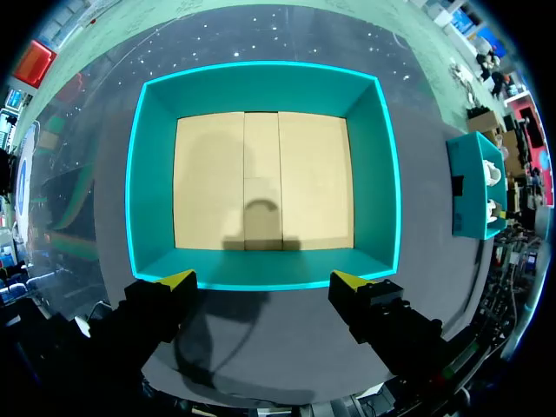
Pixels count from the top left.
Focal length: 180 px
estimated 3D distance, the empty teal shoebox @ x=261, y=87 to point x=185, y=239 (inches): 12.1
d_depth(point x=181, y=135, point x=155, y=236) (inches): 2.5
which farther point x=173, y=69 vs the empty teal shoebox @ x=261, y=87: point x=173, y=69
